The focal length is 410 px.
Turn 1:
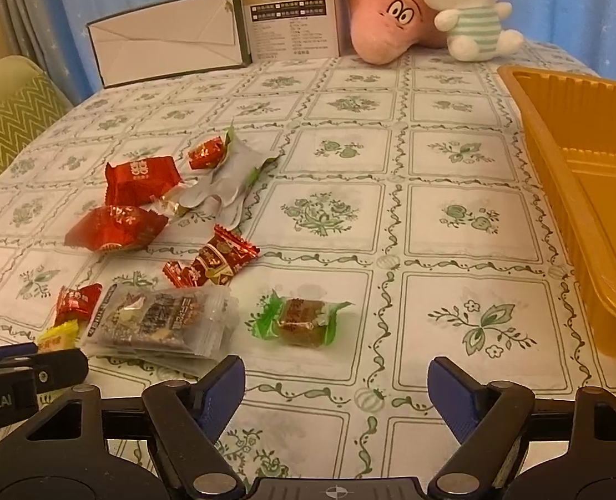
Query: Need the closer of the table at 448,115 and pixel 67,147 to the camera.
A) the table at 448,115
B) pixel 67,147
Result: A
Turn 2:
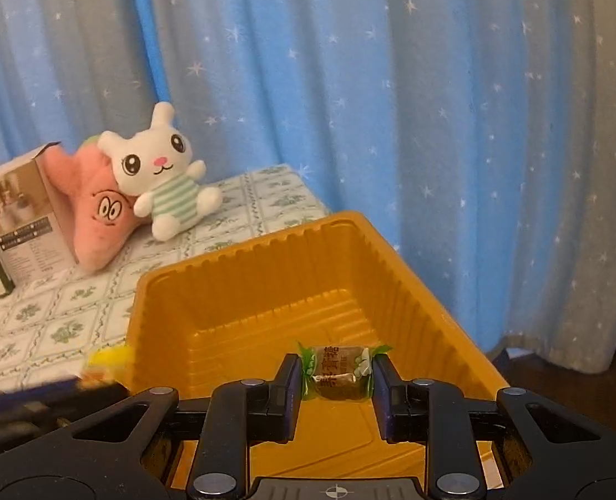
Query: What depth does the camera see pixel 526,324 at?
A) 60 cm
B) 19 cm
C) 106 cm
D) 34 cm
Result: C
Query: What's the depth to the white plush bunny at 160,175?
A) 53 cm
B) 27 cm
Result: A
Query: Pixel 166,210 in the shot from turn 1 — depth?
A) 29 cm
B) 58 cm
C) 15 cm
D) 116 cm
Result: A
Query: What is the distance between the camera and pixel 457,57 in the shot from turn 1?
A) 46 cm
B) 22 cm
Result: A
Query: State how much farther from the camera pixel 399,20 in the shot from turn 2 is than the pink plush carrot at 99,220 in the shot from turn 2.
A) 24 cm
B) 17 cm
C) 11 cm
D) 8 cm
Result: C
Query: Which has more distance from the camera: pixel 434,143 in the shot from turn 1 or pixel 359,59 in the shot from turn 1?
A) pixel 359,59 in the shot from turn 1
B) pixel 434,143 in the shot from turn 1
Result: A
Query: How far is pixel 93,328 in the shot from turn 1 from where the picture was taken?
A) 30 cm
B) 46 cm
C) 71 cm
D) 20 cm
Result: D
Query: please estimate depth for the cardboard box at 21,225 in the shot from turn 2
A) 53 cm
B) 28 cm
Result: A
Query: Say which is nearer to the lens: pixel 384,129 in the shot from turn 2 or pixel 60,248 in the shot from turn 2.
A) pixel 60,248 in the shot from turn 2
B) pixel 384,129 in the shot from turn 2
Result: A
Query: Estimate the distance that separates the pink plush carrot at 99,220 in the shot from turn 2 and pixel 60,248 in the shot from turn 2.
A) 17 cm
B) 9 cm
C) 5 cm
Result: B
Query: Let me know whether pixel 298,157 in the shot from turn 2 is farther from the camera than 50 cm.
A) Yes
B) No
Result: A
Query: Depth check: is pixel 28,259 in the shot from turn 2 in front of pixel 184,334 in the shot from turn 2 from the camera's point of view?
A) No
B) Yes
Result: A
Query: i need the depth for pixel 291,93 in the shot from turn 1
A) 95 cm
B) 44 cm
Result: B
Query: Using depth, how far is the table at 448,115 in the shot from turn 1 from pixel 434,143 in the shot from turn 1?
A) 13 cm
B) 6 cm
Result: B
